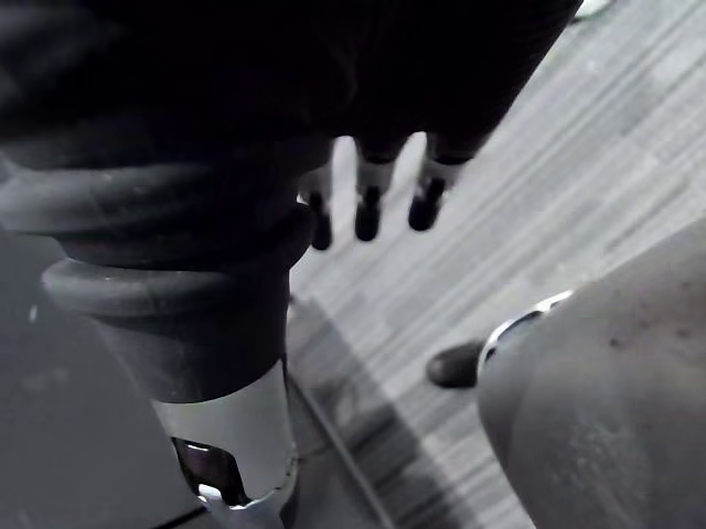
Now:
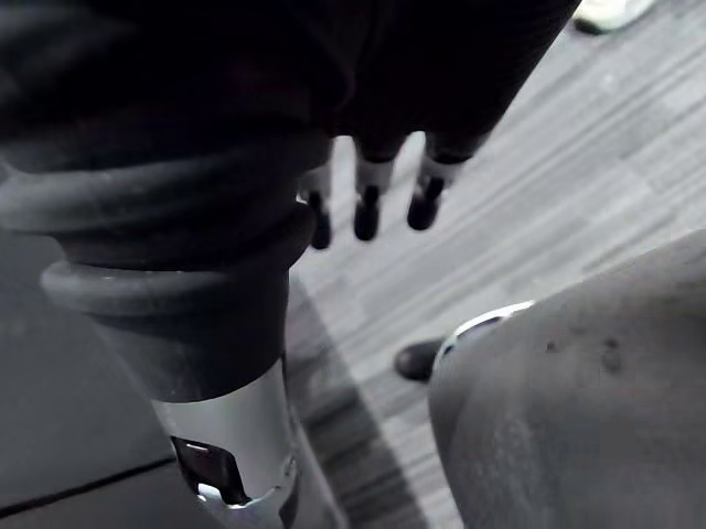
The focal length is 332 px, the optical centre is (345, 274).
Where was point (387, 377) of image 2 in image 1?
[422, 389]
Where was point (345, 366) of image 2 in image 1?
[376, 384]
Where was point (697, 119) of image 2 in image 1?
[690, 86]
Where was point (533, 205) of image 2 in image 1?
[542, 193]
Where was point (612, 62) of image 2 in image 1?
[595, 46]
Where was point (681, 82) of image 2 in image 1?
[666, 54]
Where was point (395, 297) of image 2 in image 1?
[417, 304]
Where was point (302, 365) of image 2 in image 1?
[332, 388]
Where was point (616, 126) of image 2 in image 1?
[610, 105]
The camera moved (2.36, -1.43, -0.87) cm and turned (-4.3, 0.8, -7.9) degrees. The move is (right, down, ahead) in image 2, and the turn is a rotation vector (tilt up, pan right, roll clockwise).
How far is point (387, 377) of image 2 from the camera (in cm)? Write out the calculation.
In image 1: (422, 389)
Lens distortion: small
With the camera's turn undone = (422, 389) rotated by (4.3, -0.8, 7.9) degrees = (401, 370)
Shift in x = 401 - 387 = 14 px
Pixels from centre = 401 - 345 = 56 px
Depth = (focal length * move right - pixels from centre * move ahead) / shift = (332 * 2.36 - 56 * (-0.87)) / 14 = (783.52 - (-48.72)) / 14 = 832.24 / 14 = 59.4 cm
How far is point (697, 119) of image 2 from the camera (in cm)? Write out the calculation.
In image 1: (690, 86)
Lens distortion: too large to triangulate
Depth by eye ~ 47.5 cm
